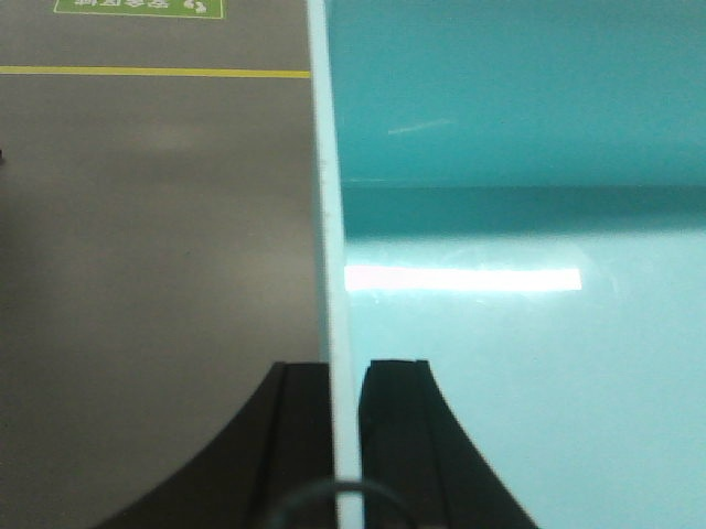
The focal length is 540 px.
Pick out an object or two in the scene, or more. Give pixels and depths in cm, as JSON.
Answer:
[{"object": "bin", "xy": [519, 331], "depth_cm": 28.6}]

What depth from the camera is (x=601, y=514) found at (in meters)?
0.202

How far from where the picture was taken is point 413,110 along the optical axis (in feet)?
0.846

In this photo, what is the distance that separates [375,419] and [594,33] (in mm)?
173

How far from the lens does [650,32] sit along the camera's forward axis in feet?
0.651

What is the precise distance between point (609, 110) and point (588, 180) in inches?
10.08

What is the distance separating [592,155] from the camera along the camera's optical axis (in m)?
0.422

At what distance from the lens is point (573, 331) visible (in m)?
0.298

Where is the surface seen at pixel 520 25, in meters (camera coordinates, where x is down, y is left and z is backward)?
(-0.075, -0.063, -0.192)

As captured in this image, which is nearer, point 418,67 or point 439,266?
point 418,67

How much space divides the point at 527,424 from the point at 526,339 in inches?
2.22

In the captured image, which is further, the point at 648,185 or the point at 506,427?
the point at 648,185

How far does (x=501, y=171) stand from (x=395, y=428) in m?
0.395

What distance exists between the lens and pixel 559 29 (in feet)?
0.634

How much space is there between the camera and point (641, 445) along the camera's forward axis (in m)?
0.234

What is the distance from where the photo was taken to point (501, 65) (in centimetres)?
21.5

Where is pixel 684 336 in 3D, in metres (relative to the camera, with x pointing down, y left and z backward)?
(0.056, -0.199, -0.318)

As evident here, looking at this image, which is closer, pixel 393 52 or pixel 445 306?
pixel 393 52
